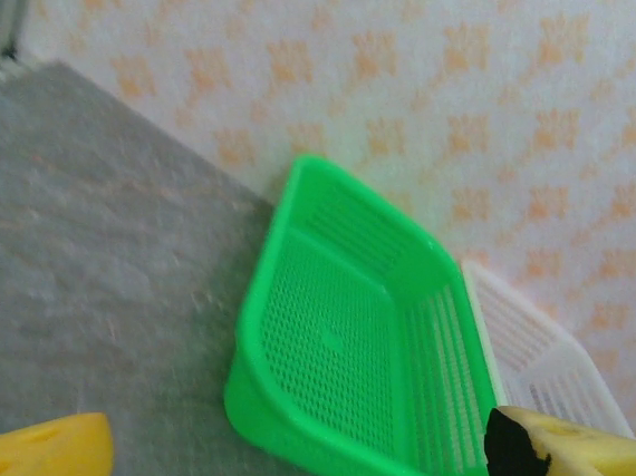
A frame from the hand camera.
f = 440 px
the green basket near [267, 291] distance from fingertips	224 mm
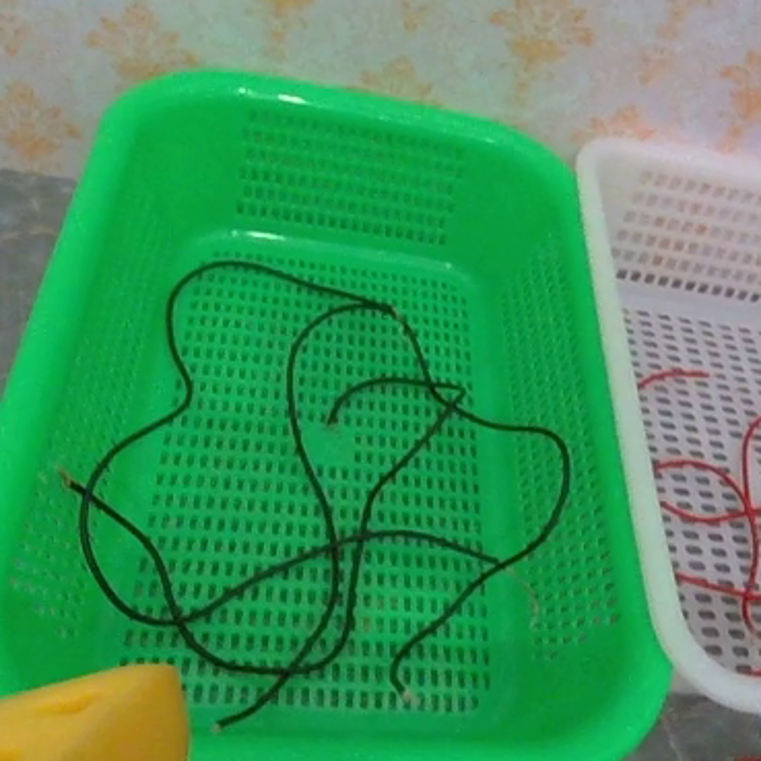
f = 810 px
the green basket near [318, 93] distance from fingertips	437 mm
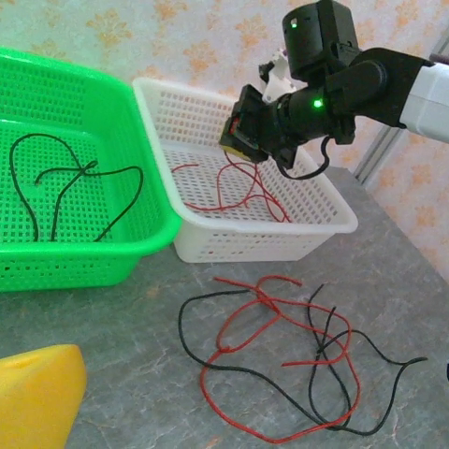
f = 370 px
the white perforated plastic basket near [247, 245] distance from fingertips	362 mm
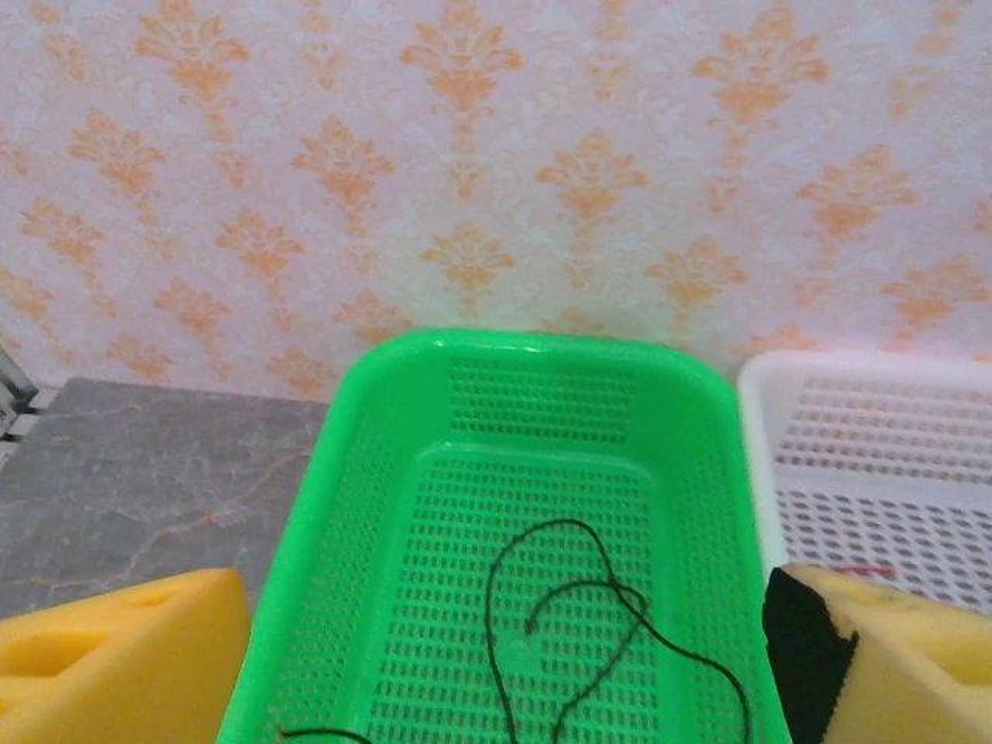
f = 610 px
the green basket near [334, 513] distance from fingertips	286 mm
